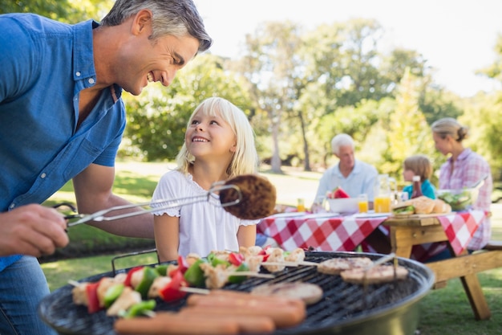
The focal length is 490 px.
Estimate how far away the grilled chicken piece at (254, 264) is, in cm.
192.6
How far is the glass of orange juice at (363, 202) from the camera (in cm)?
517.6
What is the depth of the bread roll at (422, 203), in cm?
464.6
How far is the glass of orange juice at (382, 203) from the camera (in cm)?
509.4
